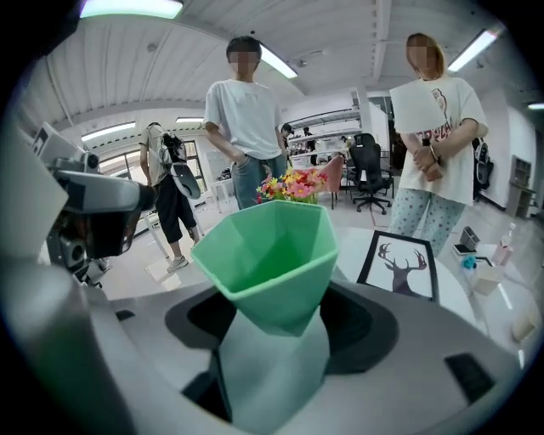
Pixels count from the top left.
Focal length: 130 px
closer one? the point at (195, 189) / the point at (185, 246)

the point at (195, 189)

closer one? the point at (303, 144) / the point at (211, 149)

the point at (303, 144)

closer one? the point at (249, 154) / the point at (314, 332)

the point at (314, 332)

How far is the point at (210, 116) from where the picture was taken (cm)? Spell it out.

fifty-three centimetres

